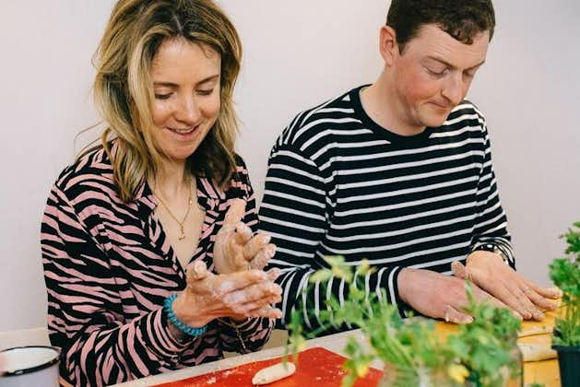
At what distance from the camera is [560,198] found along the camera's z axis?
2900 millimetres

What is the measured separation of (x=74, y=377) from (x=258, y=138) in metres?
1.00

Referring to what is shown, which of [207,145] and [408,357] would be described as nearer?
[408,357]

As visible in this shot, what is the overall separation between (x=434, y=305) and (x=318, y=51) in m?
1.03

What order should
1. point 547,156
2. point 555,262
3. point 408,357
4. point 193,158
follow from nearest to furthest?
point 408,357 → point 555,262 → point 193,158 → point 547,156

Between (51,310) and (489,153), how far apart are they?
121 centimetres

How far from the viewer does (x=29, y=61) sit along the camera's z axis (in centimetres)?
187

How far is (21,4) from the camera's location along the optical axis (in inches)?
72.6

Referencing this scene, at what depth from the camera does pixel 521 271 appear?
2861mm

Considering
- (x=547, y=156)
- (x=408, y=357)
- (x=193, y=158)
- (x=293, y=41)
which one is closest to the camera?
(x=408, y=357)

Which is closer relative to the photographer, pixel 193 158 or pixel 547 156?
pixel 193 158

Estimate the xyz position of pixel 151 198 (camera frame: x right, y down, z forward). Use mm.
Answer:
(-287, 11, 1573)

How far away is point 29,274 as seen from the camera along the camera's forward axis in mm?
1929

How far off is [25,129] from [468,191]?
1.14 metres

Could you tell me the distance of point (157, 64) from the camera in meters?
1.48

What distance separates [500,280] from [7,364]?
98 centimetres

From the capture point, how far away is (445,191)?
196cm

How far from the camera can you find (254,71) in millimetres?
2213

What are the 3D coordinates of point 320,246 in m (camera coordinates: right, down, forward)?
(0.08, 0.13, 1.88)

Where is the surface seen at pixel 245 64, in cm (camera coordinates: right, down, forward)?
(-13, -38, 220)

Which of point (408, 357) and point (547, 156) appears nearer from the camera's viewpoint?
point (408, 357)

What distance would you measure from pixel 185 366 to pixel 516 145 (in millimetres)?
1691

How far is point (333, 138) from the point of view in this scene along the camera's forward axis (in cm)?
185
